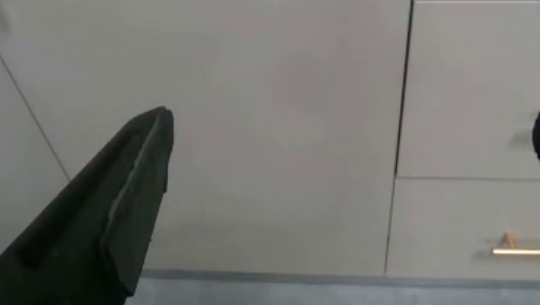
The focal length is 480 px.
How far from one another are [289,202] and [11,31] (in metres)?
0.328

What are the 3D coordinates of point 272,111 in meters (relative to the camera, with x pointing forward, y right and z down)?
(0.477, 0.004, -0.041)

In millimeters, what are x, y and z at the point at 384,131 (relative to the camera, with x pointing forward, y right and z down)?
(476, 116, -21)

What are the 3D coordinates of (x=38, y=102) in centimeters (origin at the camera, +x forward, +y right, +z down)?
(51.2, -23.2, -5.1)

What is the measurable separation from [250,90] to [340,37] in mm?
103

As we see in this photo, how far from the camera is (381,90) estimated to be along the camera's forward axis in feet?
1.450

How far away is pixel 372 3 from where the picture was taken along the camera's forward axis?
1.258ft

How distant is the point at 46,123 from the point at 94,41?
0.434 ft

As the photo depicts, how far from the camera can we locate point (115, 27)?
0.434 meters

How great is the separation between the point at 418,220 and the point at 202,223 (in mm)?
270

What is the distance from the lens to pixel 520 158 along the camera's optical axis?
48.0 centimetres

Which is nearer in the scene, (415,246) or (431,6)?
(431,6)

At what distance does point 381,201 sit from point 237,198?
0.170 metres

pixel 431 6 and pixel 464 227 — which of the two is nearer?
pixel 431 6

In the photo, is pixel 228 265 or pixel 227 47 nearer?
pixel 227 47

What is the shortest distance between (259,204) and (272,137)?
0.368 feet

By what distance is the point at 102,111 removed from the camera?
1.670 feet

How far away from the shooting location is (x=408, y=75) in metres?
0.426

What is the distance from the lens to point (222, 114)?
1.606 feet

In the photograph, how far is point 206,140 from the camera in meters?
0.518

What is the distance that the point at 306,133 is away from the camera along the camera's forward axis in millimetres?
492
